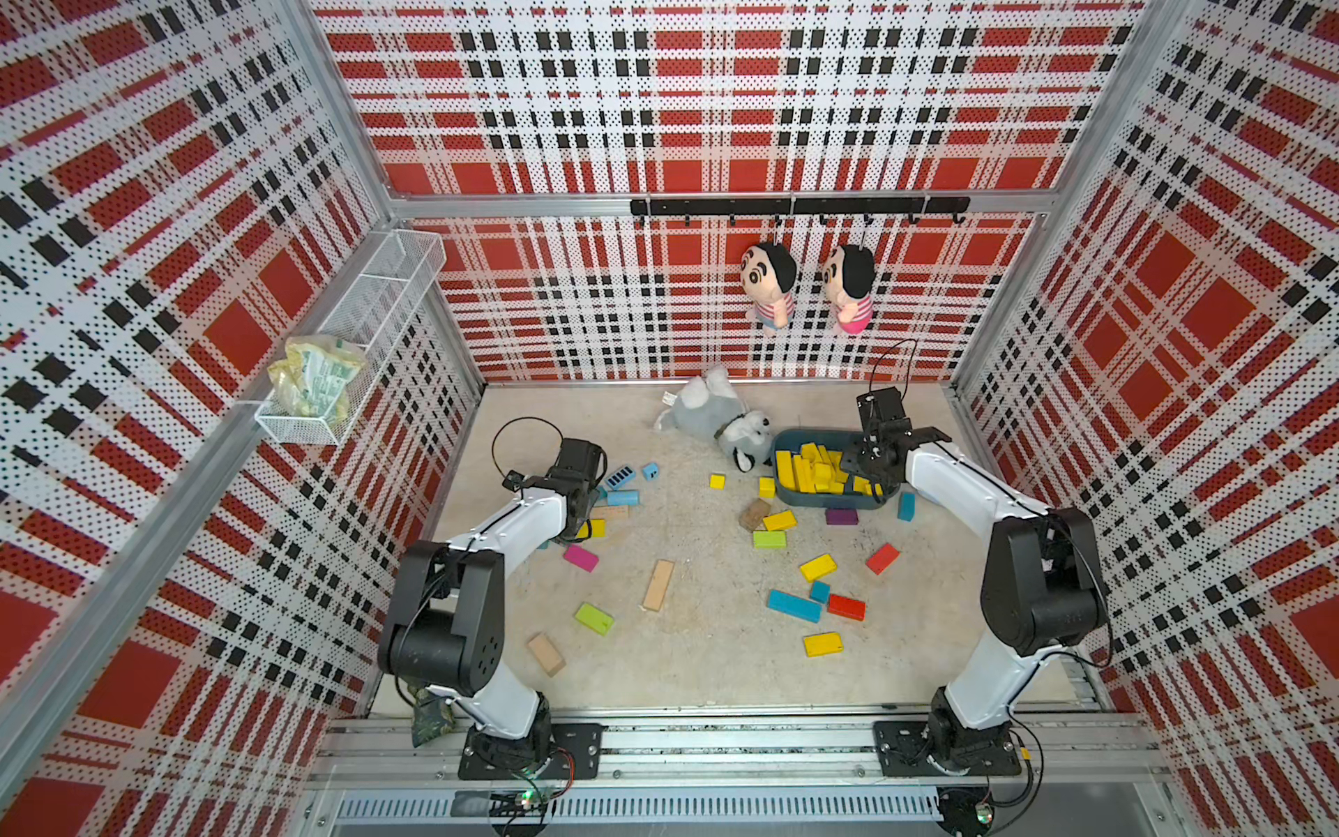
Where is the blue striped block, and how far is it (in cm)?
(622, 474), 105.4 cm
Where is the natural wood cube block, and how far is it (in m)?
(545, 651), 0.825 m
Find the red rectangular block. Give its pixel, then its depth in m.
(853, 609), 0.886 m
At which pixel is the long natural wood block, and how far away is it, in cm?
(654, 599), 89.2 cm
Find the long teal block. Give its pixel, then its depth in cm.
(786, 602), 89.2 cm
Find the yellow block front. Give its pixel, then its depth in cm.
(825, 643), 84.6 cm
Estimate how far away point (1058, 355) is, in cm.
95.2
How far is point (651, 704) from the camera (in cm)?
80.3
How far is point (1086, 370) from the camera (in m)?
0.88
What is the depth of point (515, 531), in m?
0.56
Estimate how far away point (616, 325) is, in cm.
116.6
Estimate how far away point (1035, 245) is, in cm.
96.1
